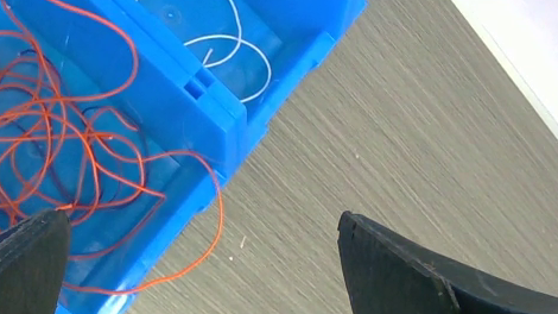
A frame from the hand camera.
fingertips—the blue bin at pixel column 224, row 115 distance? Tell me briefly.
Around 13.7 cm, I'd say.

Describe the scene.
Blue plastic bins sit on a grey-brown wood-grain surface. One holds a tangle of thin orange cord, with a loop hanging over the edge, and another holds a thin white cord. Dark gripper fingers show at the lower edges of the view.

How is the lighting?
Bright and fairly even.

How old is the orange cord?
The photo can't show how old the orange cord is.

